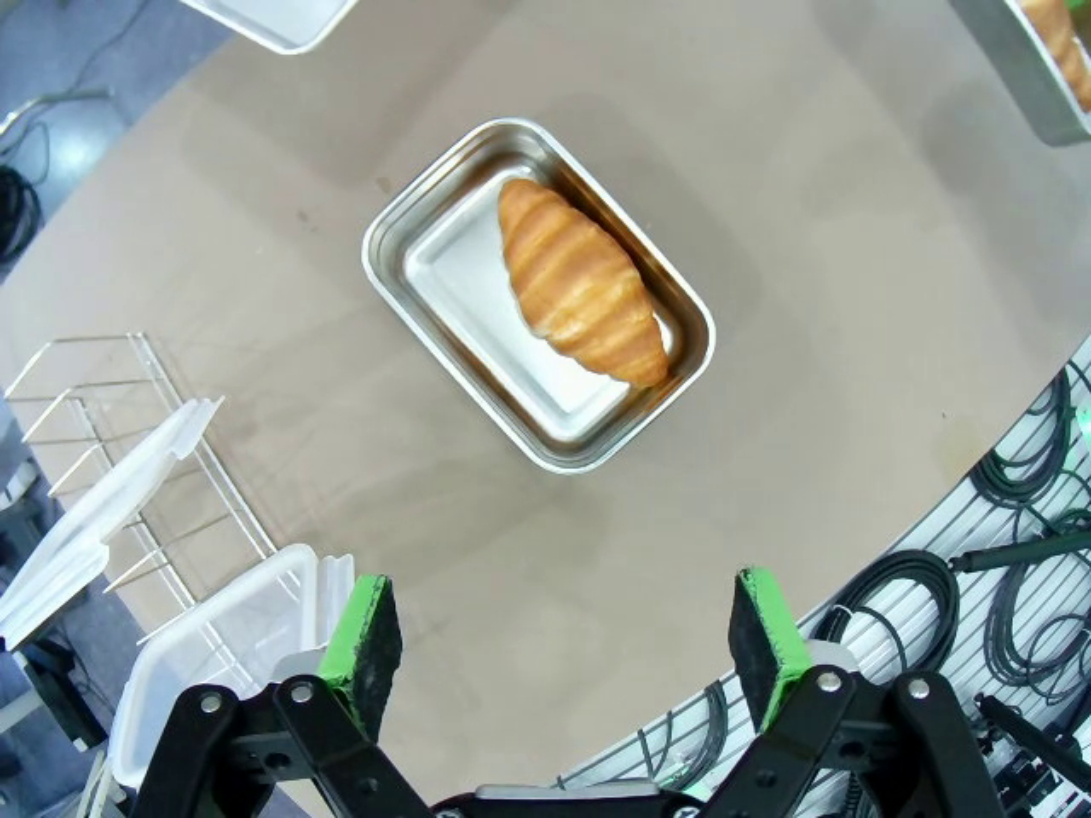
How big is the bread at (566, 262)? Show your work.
Real size ~ 12.9 cm
Endpoints: (530, 181), (618, 379)
Apparent size = sqrt((618 - 530)**2 + (379 - 181)**2) = 217 px
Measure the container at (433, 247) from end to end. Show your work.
Real size ~ 18.8 cm
Endpoints: (425, 170), (653, 418)
Apparent size = sqrt((653 - 425)**2 + (418 - 170)**2) = 337 px
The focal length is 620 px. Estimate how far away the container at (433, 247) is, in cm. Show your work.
Distance from the camera = focal length * real size / apparent size = 620 * 18.8 / 337 = 34.6 cm
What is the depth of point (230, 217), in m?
0.376
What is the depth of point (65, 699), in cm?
132.4
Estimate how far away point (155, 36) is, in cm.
119.0
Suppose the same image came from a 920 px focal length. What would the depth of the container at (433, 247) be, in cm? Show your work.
Distance from the camera = focal length * real size / apparent size = 920 * 18.8 / 337 = 51.3 cm
